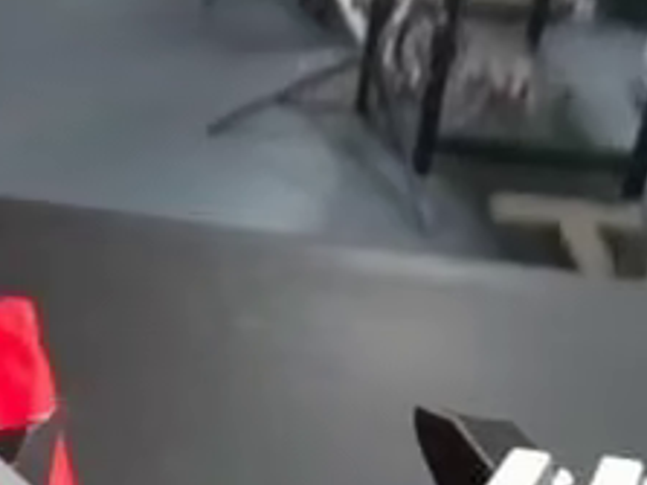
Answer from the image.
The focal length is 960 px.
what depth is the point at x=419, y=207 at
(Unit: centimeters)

207.8 cm.

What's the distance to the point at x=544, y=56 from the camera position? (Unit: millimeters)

3039 mm, roughly.

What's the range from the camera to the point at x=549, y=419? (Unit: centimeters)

The camera is 36.2 cm from the point at x=549, y=419.

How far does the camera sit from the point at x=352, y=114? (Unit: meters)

Estimated at 2.488 m.

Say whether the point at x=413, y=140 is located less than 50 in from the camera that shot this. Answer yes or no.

no

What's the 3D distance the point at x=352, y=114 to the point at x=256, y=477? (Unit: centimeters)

Somewhere around 221.0 cm.

